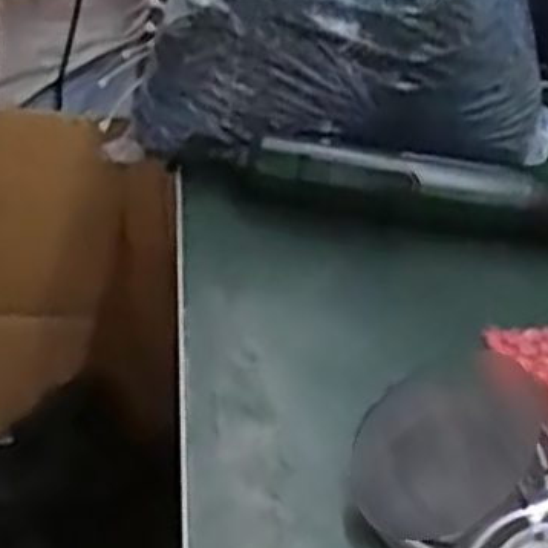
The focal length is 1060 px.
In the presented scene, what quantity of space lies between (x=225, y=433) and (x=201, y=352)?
5.5 centimetres

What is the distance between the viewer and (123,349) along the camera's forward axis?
1037 mm

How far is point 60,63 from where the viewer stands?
1.056m

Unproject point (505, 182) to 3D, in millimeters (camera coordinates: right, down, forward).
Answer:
(136, -53, 639)

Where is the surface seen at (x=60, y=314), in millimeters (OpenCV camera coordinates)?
(-207, 39, 1021)

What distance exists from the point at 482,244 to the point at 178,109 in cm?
20.4

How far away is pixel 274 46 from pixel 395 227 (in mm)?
132

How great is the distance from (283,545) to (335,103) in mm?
294

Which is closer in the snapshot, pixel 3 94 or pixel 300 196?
pixel 300 196

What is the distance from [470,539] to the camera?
0.428 metres

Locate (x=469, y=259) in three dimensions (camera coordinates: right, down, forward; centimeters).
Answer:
(11.9, -0.9, 65.7)

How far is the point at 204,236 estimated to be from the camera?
0.619m

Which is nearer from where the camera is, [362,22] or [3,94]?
[362,22]

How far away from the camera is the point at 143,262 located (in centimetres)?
99.4

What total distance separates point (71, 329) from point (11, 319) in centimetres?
5.8

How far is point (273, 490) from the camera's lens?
46.9cm

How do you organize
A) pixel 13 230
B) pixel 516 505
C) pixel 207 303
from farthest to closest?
pixel 13 230
pixel 207 303
pixel 516 505

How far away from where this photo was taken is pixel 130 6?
41.35 inches

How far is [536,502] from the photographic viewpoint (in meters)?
0.430

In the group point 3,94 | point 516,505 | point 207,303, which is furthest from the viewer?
point 3,94

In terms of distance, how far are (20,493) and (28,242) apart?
242 millimetres

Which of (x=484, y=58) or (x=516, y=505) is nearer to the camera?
(x=516, y=505)

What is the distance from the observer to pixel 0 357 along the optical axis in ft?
3.387
